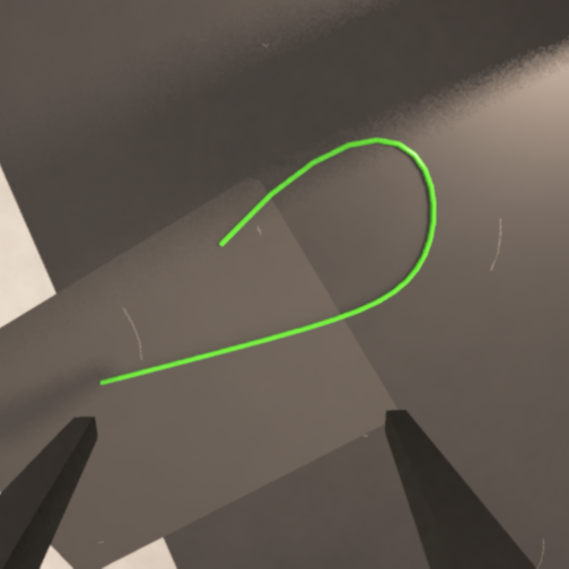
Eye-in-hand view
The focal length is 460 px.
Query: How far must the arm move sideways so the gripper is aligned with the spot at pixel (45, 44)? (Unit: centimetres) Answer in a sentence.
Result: Laterally, the spot at pixel (45, 44) lies away from the gripper tips by 12.5 cm to the left.
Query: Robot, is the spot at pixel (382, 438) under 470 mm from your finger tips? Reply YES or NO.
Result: YES
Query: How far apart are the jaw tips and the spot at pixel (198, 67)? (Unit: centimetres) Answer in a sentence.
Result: The gap from the gripper tips to the spot at pixel (198, 67) is around 22.0 cm.
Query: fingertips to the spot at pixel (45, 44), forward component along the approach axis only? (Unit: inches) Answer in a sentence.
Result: Ignoring sideways offset, the spot at pixel (45, 44) is ahead of the fingertips along the gripper's axis by 6.9 in.
